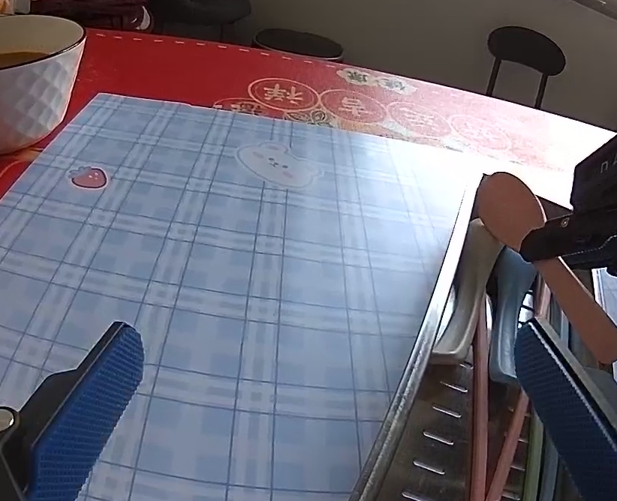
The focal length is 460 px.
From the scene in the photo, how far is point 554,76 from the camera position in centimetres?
124.6

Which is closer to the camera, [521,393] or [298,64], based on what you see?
[521,393]

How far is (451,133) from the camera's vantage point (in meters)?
0.454

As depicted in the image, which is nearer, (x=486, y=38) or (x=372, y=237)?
(x=372, y=237)

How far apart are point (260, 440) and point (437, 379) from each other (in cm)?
9.0

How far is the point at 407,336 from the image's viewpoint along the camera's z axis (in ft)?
0.757

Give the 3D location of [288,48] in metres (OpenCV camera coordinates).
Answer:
(-0.051, -0.483, 1.035)

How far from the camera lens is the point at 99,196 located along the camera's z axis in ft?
0.877

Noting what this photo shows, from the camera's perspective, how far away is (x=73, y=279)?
21.5 cm

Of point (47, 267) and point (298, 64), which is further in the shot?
point (298, 64)

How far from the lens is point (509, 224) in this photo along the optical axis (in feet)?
0.813

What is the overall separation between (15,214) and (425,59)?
1.233 m

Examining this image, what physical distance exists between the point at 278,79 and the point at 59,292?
35.6 centimetres

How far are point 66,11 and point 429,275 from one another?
661mm

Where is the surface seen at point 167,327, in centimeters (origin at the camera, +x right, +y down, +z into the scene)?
(-6.5, 3.7, 20.7)

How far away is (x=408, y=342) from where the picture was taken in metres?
0.228

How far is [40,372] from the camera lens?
171 millimetres

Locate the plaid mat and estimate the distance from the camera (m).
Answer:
(217,262), 0.247 m
